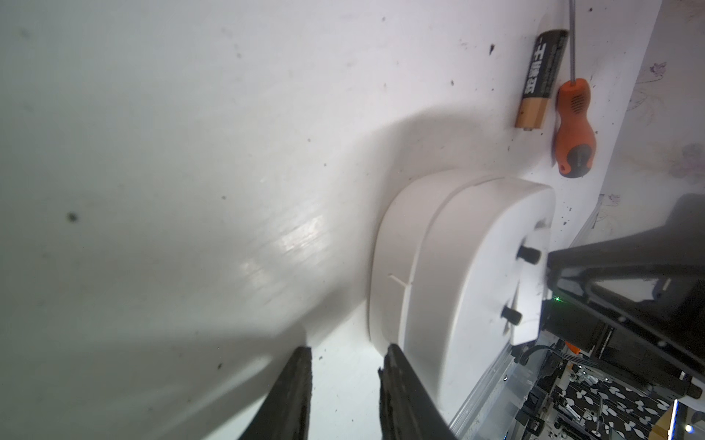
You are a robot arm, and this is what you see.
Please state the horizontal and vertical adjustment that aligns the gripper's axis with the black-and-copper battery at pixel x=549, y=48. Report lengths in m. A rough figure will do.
0.11 meters to the right, 0.10 meters up
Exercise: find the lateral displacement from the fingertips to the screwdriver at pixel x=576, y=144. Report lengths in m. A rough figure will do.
0.18 meters to the right
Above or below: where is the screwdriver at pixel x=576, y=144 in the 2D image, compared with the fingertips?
above
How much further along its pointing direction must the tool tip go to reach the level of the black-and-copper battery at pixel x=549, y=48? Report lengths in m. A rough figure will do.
0.10 meters
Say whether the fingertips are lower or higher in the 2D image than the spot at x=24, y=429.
higher
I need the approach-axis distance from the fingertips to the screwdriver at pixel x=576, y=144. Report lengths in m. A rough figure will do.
0.14 meters
